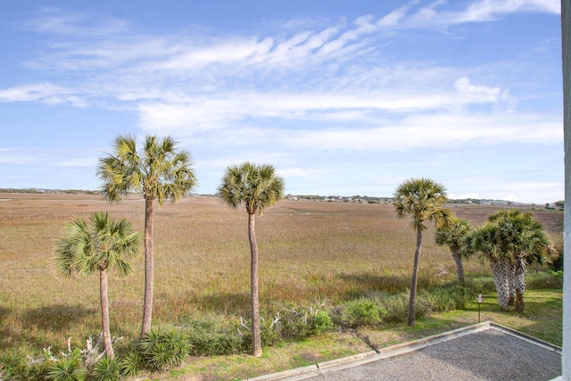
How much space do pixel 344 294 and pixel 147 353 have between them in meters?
10.8

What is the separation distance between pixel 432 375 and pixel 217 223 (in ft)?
140

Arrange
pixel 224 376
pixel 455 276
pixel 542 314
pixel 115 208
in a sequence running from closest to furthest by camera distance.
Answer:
pixel 224 376, pixel 542 314, pixel 455 276, pixel 115 208

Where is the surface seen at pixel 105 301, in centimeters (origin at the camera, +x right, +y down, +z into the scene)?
(-559, 344, 1055)

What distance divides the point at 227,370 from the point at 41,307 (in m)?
10.3

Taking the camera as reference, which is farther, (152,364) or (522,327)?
(522,327)

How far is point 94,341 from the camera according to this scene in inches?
491

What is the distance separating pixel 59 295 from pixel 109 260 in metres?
10.0

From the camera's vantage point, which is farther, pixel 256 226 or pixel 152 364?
pixel 256 226

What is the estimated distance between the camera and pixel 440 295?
55.7 feet

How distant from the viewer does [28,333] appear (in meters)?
12.7

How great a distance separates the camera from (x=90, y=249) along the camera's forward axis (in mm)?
10188

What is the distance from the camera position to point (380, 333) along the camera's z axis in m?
13.8

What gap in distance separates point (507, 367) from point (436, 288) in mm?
7928

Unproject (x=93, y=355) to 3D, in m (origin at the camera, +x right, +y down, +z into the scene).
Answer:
(-5.84, 5.02, 10.31)

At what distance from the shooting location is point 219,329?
12625 millimetres

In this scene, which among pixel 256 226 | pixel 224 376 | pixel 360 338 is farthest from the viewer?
pixel 256 226

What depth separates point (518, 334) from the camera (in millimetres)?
13773

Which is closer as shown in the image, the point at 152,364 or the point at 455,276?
the point at 152,364

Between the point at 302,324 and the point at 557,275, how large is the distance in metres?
18.7

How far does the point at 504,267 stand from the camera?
16297mm

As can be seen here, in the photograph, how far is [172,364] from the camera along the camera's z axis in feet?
35.2

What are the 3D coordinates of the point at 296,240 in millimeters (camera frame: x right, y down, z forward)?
(1221, 5470, 37156)
